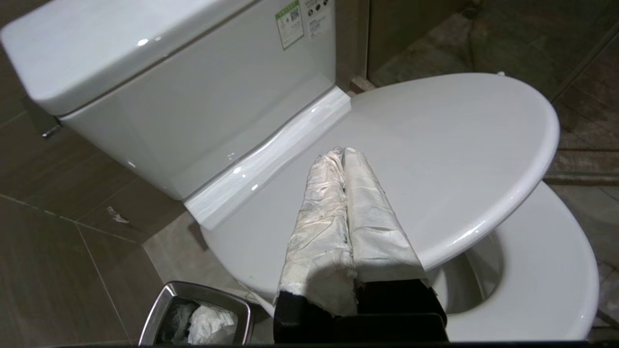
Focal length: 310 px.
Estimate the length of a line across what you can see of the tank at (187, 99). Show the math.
Real span ~ 45.6 cm
Endpoints: (33, 99), (315, 99)
Span in the image = 315 - 33 = 282 px
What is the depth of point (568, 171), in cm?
88.6
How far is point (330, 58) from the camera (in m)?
0.599
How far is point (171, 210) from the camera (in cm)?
101.8
